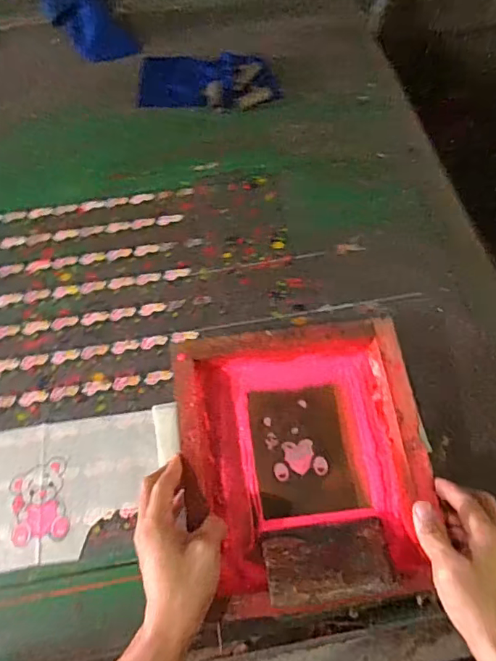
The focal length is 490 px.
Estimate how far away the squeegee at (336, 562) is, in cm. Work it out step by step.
Opposite edges: (266, 572), (388, 552)
Physical size ≈ 11.4 cm
Size in pixels = sqrt((388 - 266)^2 + (572 - 552)^2) = 124 px
Distance from the camera = focal length * physical size / size in pixels = 490 * 11.4 / 124 = 45.0 cm
